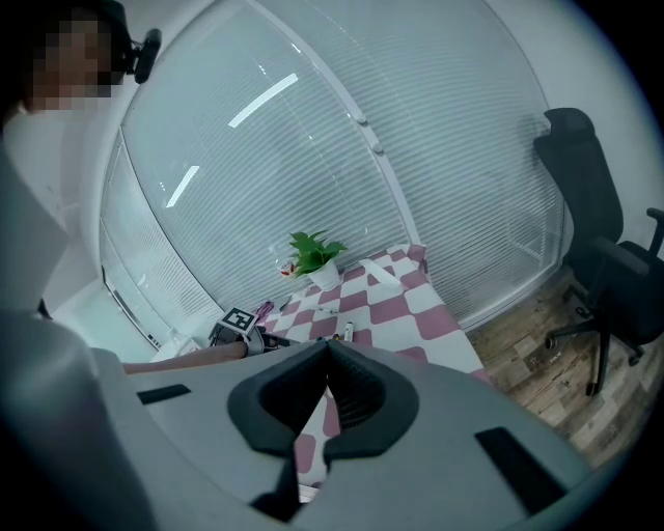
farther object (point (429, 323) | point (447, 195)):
Point (447, 195).
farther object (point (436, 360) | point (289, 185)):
Point (289, 185).
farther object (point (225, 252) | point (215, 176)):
Point (225, 252).
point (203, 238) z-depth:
0.655 m.
